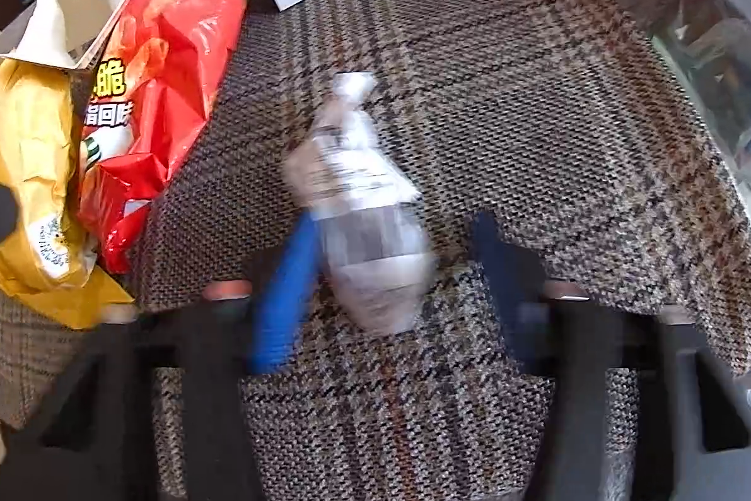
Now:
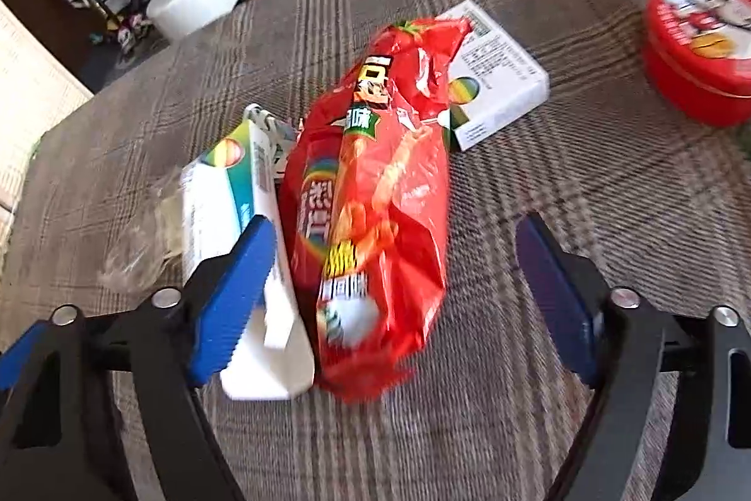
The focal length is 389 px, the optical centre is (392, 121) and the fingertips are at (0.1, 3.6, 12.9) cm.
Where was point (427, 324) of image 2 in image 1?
[177, 157]
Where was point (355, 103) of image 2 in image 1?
out of view
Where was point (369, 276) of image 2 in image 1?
[135, 103]
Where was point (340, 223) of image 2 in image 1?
[113, 42]
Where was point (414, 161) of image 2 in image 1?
out of view
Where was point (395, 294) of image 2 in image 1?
[155, 124]
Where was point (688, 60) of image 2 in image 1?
out of view
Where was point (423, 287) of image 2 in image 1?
[184, 117]
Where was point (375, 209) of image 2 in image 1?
[146, 23]
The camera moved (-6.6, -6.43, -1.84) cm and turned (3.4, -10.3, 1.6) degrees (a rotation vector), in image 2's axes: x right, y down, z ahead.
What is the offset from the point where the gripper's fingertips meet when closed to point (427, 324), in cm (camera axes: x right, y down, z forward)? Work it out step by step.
Match in image 1: (177, 157)
Lens distortion: too large to triangulate
Depth by eye ≈ 14.8 cm
Right of the camera ≈ 1.5 cm
Down from the camera ≈ 8.6 cm
Offset = (right, down, depth) − fingertips = (1.5, 8.6, 14.8) − (0.1, 3.6, 12.9) = (1.4, 5.0, 1.9) cm
Would closing now pinch that exact spot? no
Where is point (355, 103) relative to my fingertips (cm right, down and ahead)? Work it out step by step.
Match in image 1: out of view, so can't triangulate
Depth by eye ≈ 17.6 cm
Right of the camera = (x − centre x) × depth / focal length = (355 − 392) × 17.6 / 389 = -1.7 cm
Down from the camera = (y − centre y) × depth / focal length = (103 − 121) × 17.6 / 389 = -0.8 cm
Offset = (right, down, depth) − fingertips = (-1.7, -0.8, 17.6) − (0.1, 3.6, 12.9) = (-1.8, -4.4, 4.7) cm
Would closing now pinch that exact spot? no
